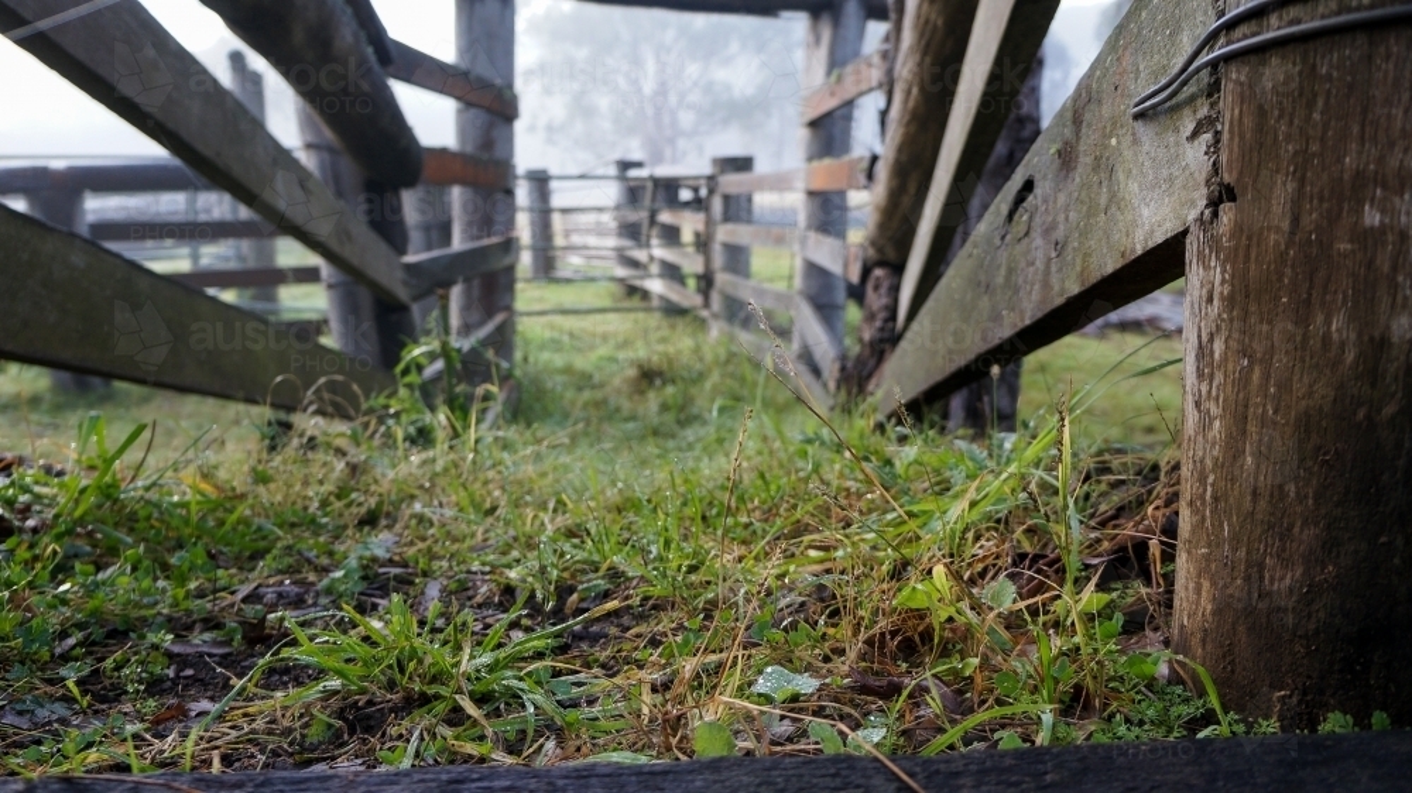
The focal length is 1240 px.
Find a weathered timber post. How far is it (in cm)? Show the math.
Position in the image: (1000, 168)
Edge pixels: (980, 431), (1039, 55)
Span in pixels = √((1039 − 980)² + (431 − 55)²) = 381 px
Actual span ≈ 104.9 cm
Distance = focal length × actual span ÷ span in pixels = 1240 × 104.9 ÷ 381 = 341.4 cm
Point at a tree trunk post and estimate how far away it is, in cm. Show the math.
Position in the image: (346, 294)
Edge pixels: (307, 105), (377, 364)
Span in pixels = √((377 − 307)² + (364 − 105)²) = 268 px
Actual span ≈ 80.8 cm
Distance = focal length × actual span ÷ span in pixels = 1240 × 80.8 ÷ 268 = 373.9 cm
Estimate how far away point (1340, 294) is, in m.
1.545
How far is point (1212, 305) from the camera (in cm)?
163.1
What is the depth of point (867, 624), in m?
1.883
